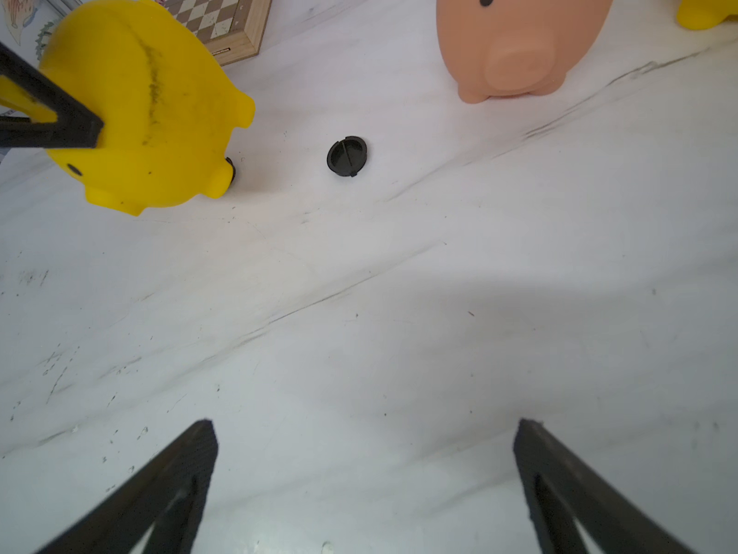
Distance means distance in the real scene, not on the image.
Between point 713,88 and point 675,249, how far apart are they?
11.0 cm

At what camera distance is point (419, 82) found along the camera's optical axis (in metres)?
0.27

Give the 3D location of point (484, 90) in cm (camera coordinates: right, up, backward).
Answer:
(8.1, 12.3, -21.6)

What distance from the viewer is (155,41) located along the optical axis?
15.8 centimetres

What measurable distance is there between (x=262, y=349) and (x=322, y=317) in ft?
0.17

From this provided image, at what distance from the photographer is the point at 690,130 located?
192 millimetres

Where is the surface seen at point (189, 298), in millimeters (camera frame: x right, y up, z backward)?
(-154, -16, -262)

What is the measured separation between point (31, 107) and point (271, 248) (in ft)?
0.49

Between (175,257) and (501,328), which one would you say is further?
(175,257)

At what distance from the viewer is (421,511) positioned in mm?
168

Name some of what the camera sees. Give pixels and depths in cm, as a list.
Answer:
- yellow piggy bank [145, 110]: 15.8 cm

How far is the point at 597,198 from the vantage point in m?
0.19

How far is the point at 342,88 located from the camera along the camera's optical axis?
0.29m

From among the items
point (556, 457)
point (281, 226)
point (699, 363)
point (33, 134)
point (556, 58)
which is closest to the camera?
point (556, 457)

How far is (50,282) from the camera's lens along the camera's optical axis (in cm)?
32.7

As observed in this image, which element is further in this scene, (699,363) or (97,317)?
(97,317)

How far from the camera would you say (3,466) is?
0.26m

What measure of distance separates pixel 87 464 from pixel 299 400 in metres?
0.18
